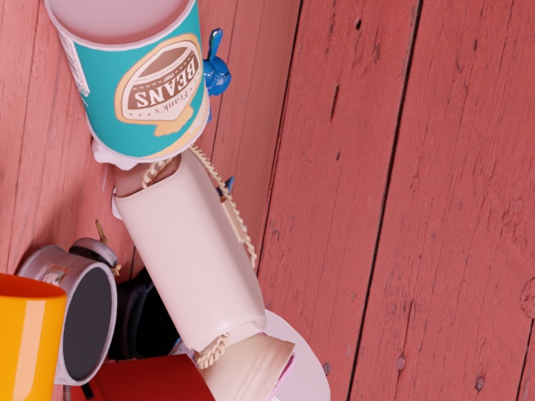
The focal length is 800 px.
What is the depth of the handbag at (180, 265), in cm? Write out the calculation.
Edge pixels: (127, 179), (220, 356)
True size ~ 19.5 cm
Apparent size = sqrt((220 - 127)**2 + (356 - 179)**2) = 200 px
Depth = focal length * true size / apparent size = 800 * 19.5 / 200 = 78.0 cm
